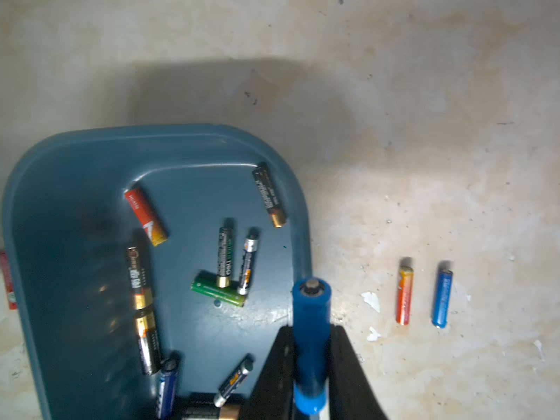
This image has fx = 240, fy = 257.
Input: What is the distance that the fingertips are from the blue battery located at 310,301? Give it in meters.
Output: Approximately 0.03 meters
